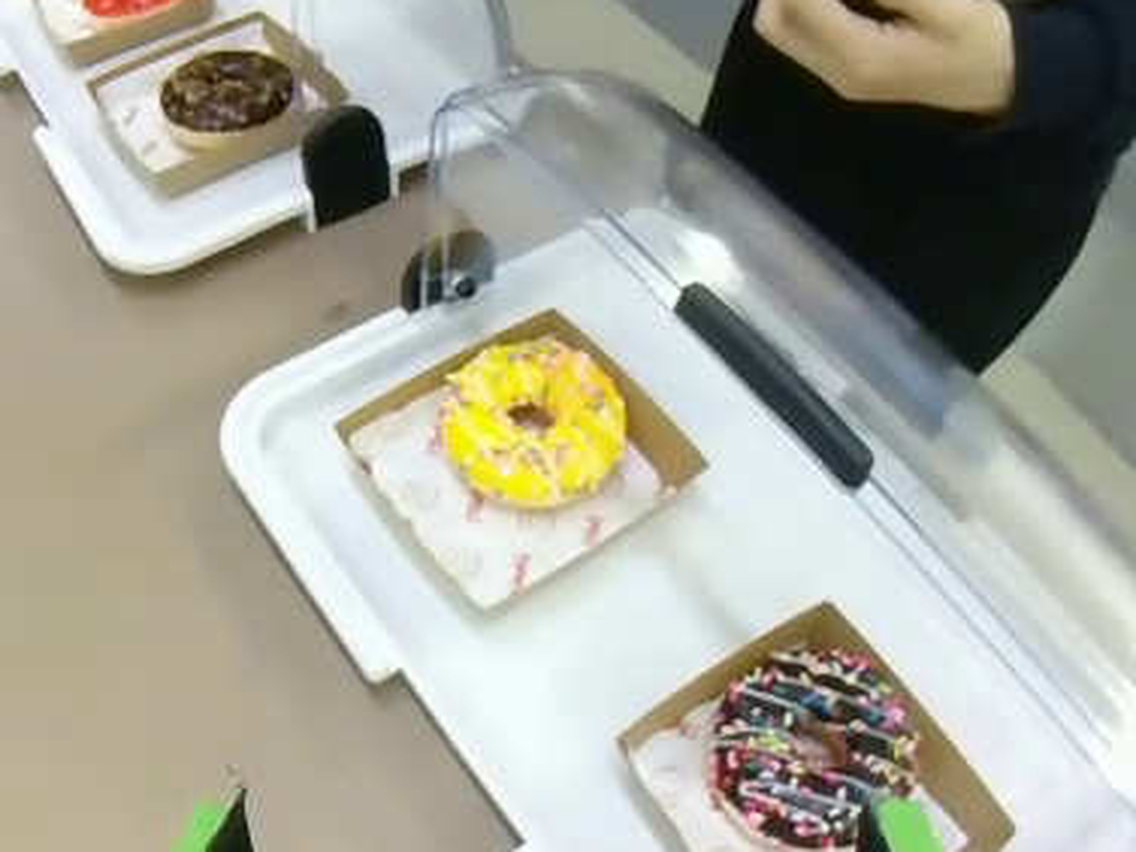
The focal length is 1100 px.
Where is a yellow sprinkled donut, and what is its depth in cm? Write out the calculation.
Location: (536, 415)
Edge pixels: (442, 422), (623, 422)
Size in the image = 623 - 442 = 181 px
Actual size ≈ 9.2 cm
Depth = focal length * actual size / size in the image = 1100 * 9.2 / 181 = 55.9 cm
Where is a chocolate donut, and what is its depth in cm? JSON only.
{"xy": [219, 92], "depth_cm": 68.0}
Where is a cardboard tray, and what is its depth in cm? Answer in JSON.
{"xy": [261, 143], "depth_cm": 66.6}
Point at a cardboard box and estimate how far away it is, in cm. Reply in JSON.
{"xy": [944, 777], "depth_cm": 47.7}
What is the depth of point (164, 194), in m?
0.64
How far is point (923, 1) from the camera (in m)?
0.42
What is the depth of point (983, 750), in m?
0.50
